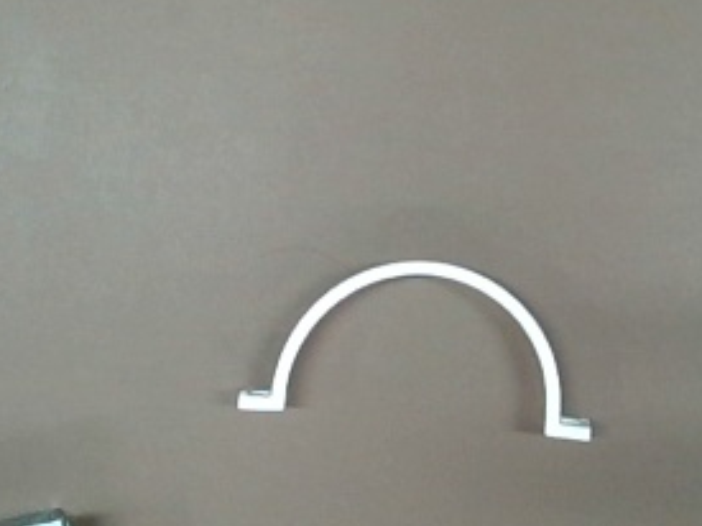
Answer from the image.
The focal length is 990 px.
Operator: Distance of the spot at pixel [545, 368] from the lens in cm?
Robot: 54.7cm
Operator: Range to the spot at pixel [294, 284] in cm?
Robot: 57.6cm
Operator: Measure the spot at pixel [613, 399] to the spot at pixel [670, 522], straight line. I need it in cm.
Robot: 8.1cm
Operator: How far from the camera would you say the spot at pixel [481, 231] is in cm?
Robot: 56.9cm
